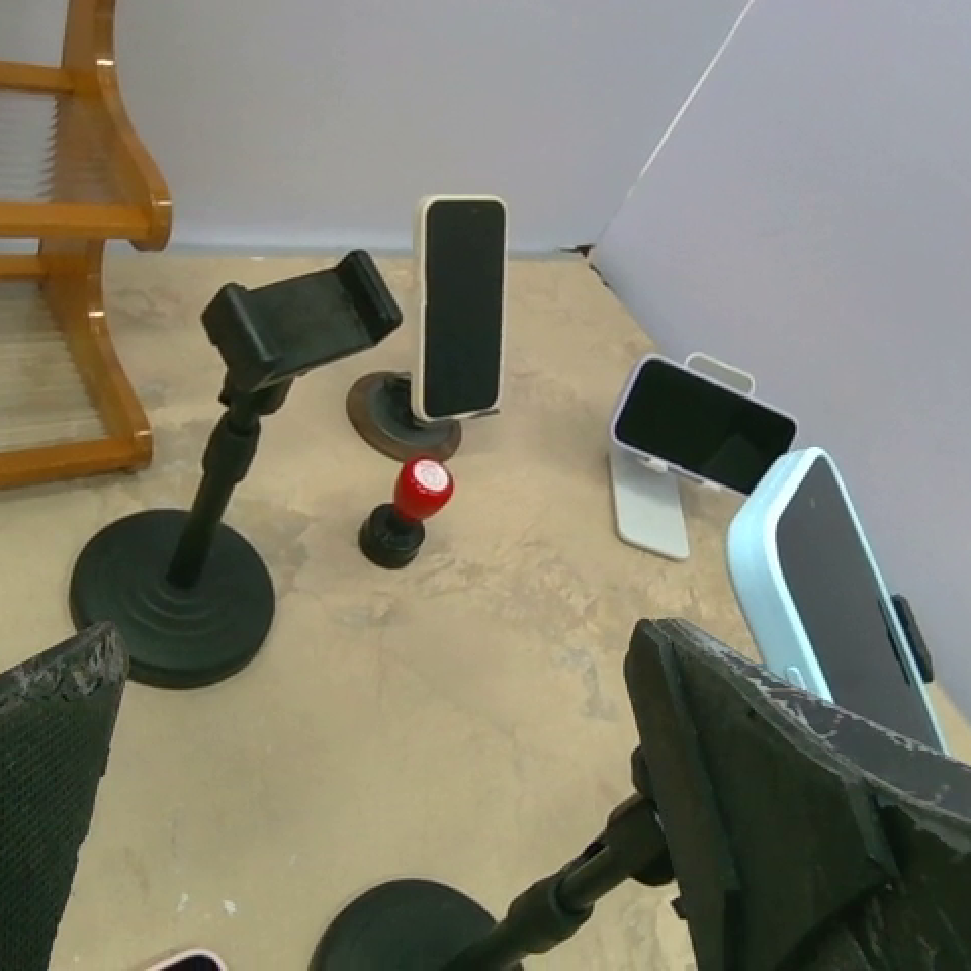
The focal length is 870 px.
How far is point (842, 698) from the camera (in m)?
0.197
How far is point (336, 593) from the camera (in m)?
0.545
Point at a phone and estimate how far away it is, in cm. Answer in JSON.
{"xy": [460, 231], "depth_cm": 57.3}
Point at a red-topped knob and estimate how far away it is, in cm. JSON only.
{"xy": [423, 490], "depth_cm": 52.8}
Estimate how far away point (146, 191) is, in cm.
43.9
